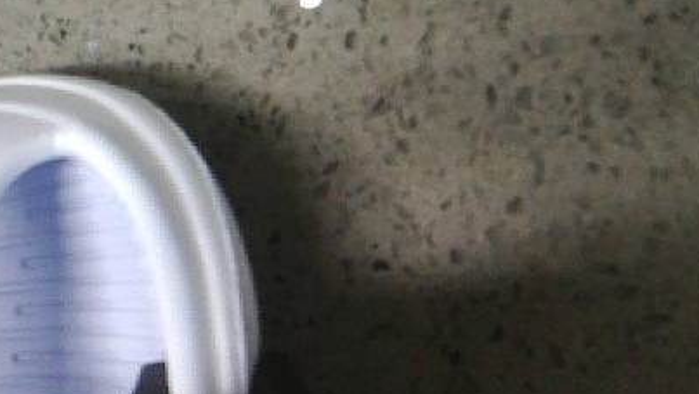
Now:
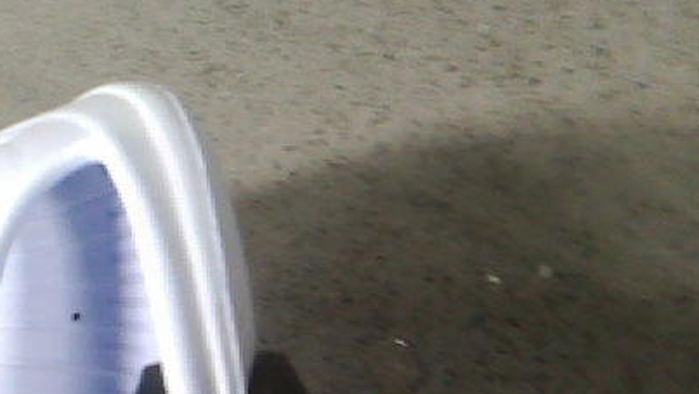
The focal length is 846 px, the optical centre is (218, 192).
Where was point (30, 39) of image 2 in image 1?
out of view
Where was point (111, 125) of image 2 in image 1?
moved
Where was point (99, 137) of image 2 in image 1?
moved
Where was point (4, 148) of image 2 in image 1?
moved
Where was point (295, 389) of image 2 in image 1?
on the gripper
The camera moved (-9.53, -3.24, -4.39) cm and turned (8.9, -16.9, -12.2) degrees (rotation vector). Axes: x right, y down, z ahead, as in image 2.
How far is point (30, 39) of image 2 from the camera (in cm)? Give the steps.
In image 1: out of view, so can't triangulate
Depth by eye ≈ 52.6 cm
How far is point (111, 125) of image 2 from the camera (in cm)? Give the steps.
In image 1: it moved, so can't triangulate
Depth by eye ≈ 11.8 cm
